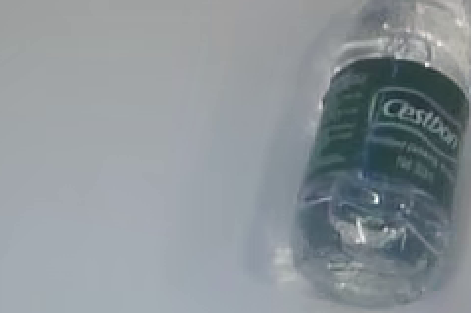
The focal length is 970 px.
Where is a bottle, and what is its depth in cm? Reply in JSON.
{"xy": [388, 153], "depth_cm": 36.4}
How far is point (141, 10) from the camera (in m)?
0.47
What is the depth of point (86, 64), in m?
0.46
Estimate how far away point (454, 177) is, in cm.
38.2
